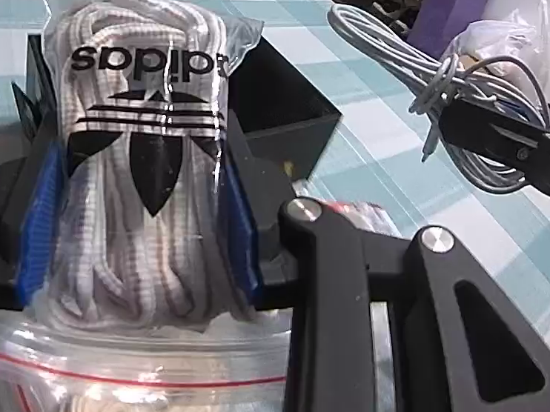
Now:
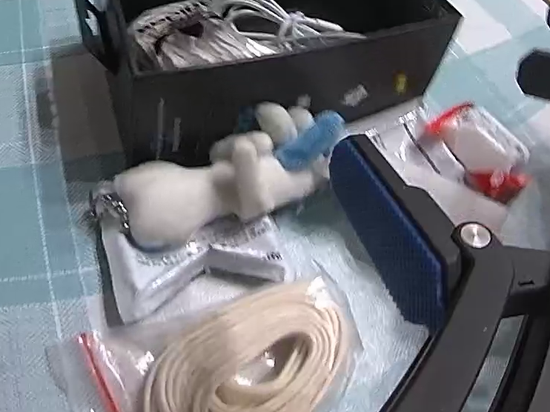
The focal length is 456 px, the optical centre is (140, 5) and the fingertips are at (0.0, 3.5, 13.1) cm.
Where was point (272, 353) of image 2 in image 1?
[165, 391]
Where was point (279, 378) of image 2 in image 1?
[169, 409]
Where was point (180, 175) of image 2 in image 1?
[90, 243]
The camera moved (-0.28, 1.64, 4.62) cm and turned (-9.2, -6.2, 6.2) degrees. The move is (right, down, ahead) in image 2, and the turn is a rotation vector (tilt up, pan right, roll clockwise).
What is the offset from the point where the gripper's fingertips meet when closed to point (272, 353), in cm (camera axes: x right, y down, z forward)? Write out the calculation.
Match in image 1: (165, 391)
Lens distortion: too large to triangulate
Estimated depth ≈ 12.7 cm
Right of the camera ≈ 4.9 cm
Down from the camera ≈ 12.9 cm
Offset = (right, down, depth) − fingertips = (4.9, 12.9, 12.7) − (0.0, 3.5, 13.1) = (4.9, 9.4, -0.4) cm
Between the fingers? no
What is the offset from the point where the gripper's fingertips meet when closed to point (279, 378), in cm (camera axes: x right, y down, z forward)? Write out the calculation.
Match in image 1: (169, 409)
Lens distortion: too large to triangulate
Estimated depth ≈ 11.2 cm
Right of the camera ≈ 4.8 cm
Down from the camera ≈ 12.8 cm
Offset = (right, down, depth) − fingertips = (4.8, 12.8, 11.2) − (0.0, 3.5, 13.1) = (4.8, 9.3, -1.9) cm
Between the fingers? no
